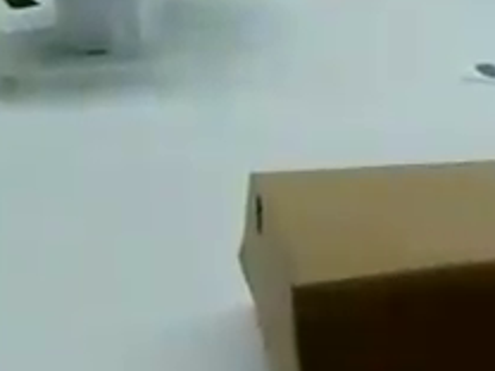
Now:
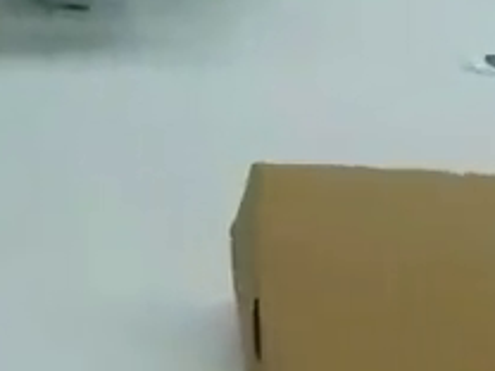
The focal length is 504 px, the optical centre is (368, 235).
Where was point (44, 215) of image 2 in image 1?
[82, 233]
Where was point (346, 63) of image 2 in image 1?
[350, 85]
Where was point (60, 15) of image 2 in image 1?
[85, 61]
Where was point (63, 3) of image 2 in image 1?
[86, 50]
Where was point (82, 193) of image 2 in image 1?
[116, 213]
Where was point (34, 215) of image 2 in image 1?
[73, 233]
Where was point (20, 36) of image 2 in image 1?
[47, 84]
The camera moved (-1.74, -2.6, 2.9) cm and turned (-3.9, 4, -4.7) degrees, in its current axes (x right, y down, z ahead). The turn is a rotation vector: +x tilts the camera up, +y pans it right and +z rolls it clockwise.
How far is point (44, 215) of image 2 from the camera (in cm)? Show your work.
Match in image 1: (82, 233)
Lens distortion: too large to triangulate
Depth ~ 26.0 cm
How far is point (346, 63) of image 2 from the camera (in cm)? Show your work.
Match in image 1: (350, 85)
Lens distortion: too large to triangulate
Depth ~ 45.0 cm
